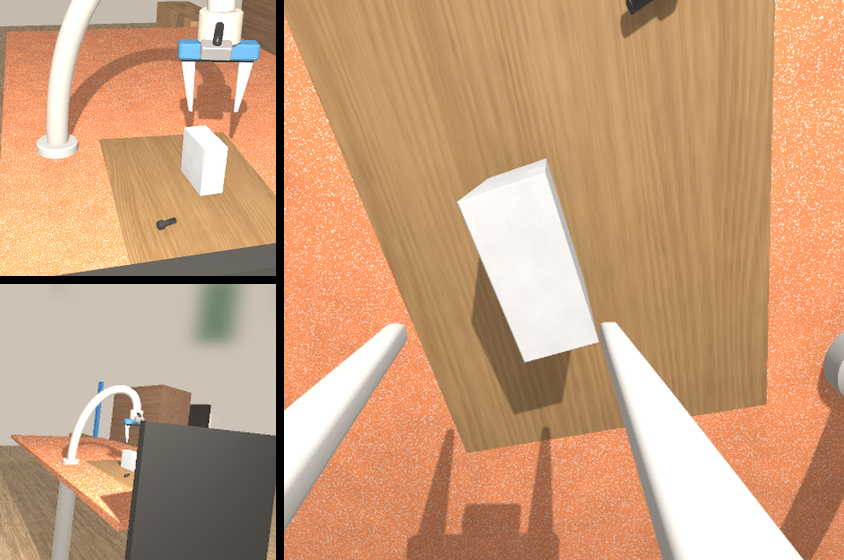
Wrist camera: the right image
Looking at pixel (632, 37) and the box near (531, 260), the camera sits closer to the box near (531, 260).
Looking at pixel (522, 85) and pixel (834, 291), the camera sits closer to pixel (522, 85).
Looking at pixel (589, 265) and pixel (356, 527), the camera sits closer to pixel (589, 265).
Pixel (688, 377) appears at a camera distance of 13.2 in.
